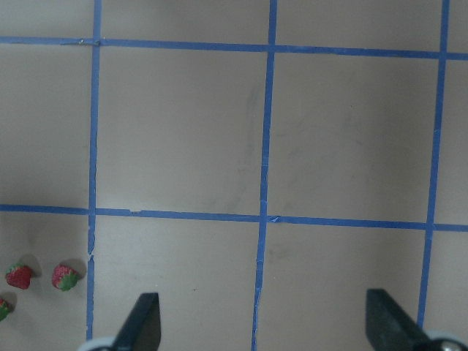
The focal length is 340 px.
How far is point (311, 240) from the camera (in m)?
0.484
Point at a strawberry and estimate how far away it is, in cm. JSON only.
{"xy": [18, 274], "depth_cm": 46.6}
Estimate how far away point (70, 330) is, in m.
0.499
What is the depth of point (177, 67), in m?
0.466
